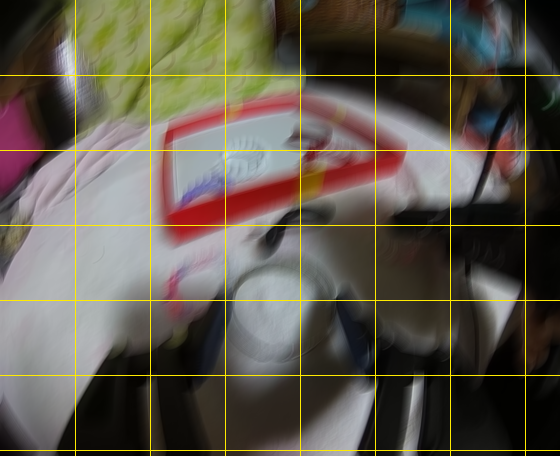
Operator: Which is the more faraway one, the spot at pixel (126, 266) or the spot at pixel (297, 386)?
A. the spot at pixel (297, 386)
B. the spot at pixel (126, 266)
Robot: B
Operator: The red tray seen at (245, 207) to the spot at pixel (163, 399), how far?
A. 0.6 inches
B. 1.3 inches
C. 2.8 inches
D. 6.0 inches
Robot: D
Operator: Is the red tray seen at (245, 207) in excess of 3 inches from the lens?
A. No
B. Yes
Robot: B
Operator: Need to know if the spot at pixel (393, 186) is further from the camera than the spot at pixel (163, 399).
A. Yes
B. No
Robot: A
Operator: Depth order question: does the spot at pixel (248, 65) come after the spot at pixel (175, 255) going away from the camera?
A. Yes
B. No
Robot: A
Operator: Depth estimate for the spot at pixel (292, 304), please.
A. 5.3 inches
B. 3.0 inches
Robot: A
